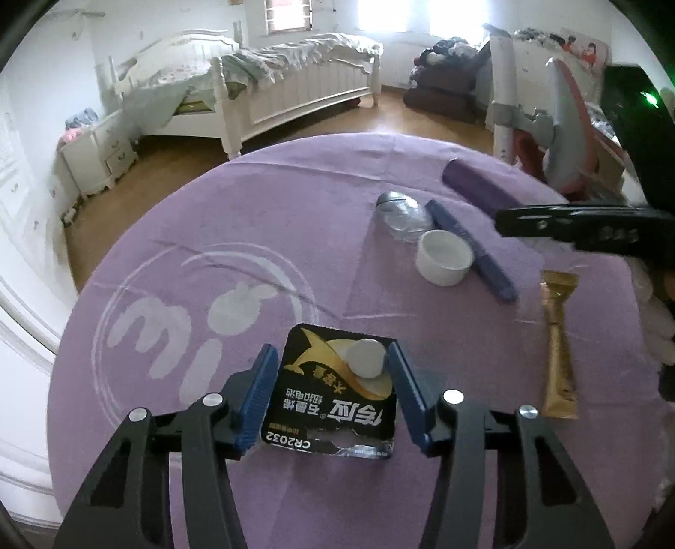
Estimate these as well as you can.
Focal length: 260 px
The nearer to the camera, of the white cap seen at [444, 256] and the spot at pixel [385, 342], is the spot at pixel [385, 342].
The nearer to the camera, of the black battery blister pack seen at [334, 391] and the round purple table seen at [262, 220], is the black battery blister pack.
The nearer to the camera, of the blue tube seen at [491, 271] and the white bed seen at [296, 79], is the blue tube.
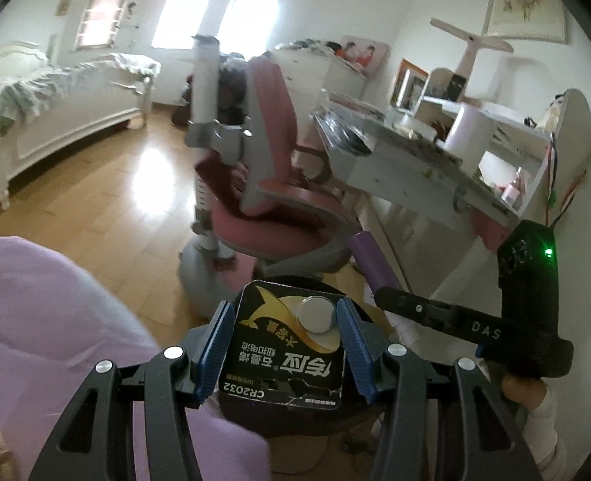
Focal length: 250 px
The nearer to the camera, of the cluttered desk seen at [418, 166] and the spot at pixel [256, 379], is the spot at pixel [256, 379].
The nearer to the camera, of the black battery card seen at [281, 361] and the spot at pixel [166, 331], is the black battery card seen at [281, 361].
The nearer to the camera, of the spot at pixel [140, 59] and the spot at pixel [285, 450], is the spot at pixel [285, 450].
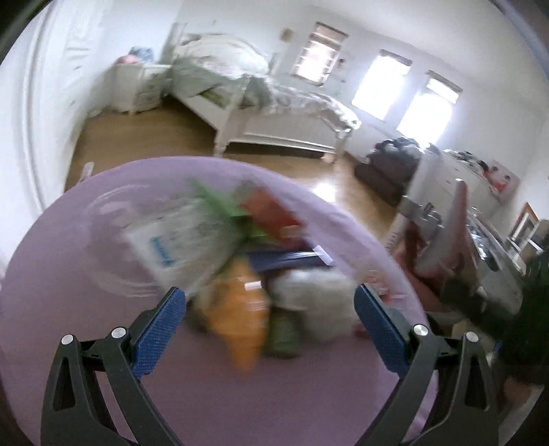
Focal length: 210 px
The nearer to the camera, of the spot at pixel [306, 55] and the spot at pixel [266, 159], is the spot at pixel [266, 159].
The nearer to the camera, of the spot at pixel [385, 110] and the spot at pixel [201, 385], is the spot at pixel [201, 385].
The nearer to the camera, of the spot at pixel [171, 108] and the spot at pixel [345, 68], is the spot at pixel [171, 108].
